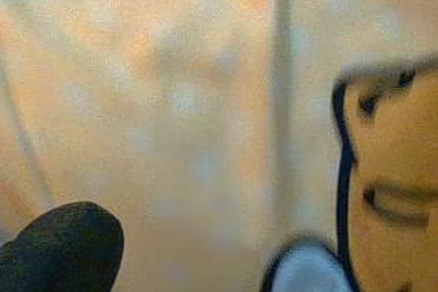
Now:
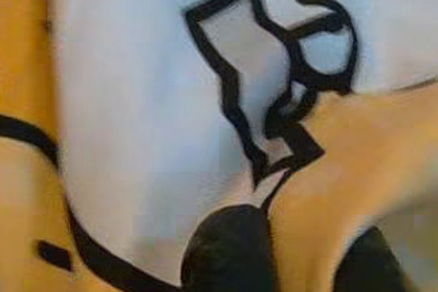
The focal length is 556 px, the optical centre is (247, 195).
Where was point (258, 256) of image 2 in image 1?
on the gripper
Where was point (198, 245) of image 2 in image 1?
on the gripper
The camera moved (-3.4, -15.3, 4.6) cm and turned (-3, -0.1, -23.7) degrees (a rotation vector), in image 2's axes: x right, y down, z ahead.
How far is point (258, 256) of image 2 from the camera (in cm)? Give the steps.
In image 1: it moves with the camera, so can't triangulate
Depth ≈ 7.3 cm
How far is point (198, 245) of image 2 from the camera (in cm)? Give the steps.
In image 1: it moves with the camera, so can't triangulate
Depth ≈ 7.9 cm
